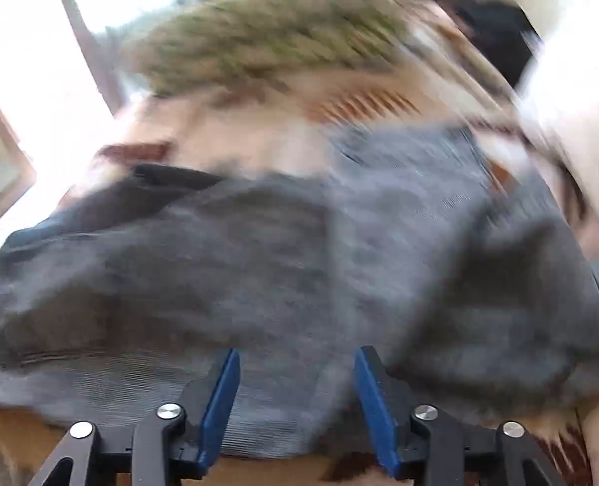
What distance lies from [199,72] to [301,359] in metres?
0.48

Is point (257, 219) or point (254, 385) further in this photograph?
point (257, 219)

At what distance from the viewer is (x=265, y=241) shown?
202 millimetres

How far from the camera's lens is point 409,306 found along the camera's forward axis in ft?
0.51

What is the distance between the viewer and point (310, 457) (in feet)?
0.45

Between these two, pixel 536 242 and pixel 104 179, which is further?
pixel 104 179

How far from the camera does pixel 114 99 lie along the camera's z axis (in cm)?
113.0

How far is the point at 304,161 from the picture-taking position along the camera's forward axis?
0.952 ft

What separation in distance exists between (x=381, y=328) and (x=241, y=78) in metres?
0.46

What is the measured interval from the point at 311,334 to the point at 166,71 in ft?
1.62

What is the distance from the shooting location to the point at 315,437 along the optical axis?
0.13 meters

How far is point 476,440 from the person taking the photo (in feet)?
0.19

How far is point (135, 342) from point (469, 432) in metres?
0.19

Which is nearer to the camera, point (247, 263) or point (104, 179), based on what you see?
point (247, 263)

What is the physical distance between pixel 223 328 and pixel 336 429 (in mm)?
89

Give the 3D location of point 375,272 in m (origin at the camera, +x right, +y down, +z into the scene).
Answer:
(0.044, 0.017, 0.172)

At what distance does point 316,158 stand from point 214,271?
15.8cm

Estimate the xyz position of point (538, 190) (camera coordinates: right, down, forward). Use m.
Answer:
(0.165, -0.041, 0.162)

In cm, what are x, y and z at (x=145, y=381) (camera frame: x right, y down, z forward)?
(-9.7, 8.5, 16.0)

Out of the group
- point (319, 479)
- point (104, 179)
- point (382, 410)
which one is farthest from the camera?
point (104, 179)

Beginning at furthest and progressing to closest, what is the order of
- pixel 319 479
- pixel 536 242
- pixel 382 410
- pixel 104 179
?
pixel 104 179 → pixel 536 242 → pixel 319 479 → pixel 382 410

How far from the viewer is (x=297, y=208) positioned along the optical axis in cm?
21.2

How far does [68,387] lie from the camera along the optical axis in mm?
153
